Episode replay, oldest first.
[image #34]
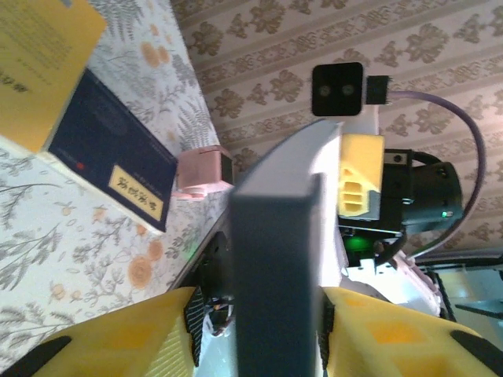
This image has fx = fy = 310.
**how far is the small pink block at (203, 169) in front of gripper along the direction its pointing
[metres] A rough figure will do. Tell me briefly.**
Roughly 0.36 meters.

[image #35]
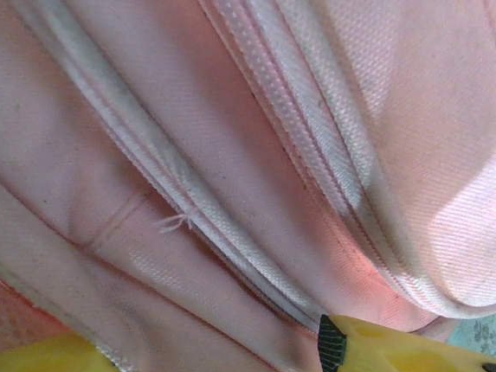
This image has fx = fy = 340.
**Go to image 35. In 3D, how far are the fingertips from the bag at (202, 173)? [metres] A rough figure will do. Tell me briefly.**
roughly 0.05 meters

